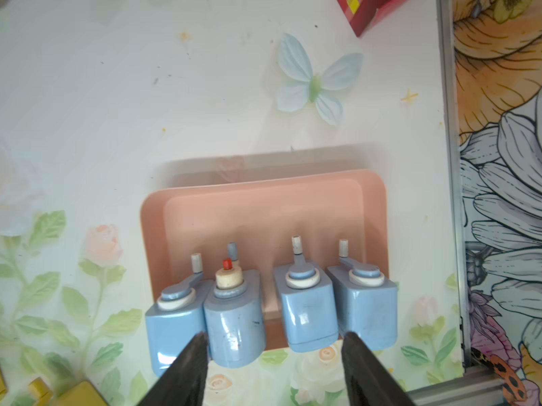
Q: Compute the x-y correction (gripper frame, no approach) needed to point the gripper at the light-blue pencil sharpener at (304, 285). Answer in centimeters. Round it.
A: 3 cm to the right / 7 cm down.
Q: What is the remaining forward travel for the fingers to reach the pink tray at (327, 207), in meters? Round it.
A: About 0.20 m.
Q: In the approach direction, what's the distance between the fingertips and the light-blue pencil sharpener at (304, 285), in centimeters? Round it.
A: About 11 cm.
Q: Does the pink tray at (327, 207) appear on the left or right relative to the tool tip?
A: Right.
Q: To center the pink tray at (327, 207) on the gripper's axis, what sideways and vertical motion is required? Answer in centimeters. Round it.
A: 7 cm to the right / 4 cm down.
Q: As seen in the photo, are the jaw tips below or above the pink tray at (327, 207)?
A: Below.
